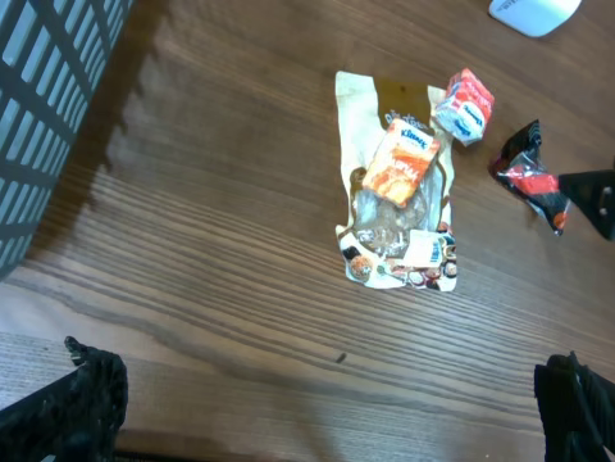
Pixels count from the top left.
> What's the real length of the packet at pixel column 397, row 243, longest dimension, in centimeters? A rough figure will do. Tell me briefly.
In real life, the packet at pixel column 397, row 243 is about 22 cm long.
